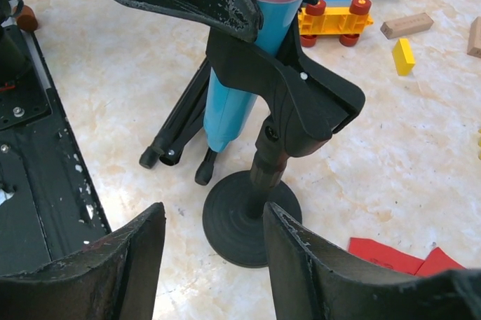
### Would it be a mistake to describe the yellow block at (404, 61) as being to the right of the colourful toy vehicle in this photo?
no

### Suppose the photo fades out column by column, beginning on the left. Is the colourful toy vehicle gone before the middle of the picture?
no

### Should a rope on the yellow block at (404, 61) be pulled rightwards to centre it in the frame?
no

